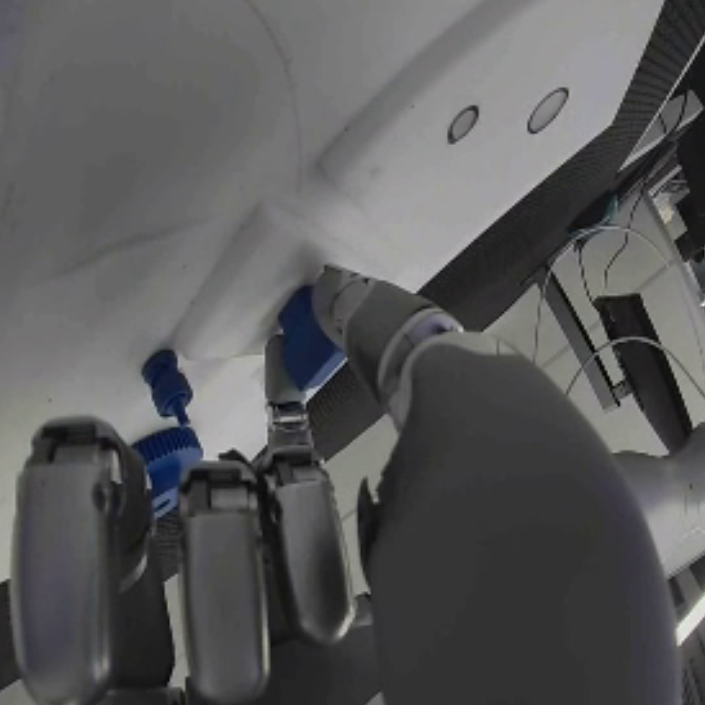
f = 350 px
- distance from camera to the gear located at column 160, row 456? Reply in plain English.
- It's 14.9 centimetres away.
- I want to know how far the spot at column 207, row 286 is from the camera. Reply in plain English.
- I'd estimate 10.7 centimetres.
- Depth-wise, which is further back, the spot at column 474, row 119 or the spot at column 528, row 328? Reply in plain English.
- The spot at column 528, row 328 sits farther back.
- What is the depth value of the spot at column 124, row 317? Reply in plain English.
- It's 9.1 centimetres away.
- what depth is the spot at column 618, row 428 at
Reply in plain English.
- That's 118.7 centimetres.
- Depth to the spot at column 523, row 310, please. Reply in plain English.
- I'd say 138.9 centimetres.
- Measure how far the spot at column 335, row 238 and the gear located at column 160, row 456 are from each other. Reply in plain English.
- Somewhere around 11.3 centimetres.
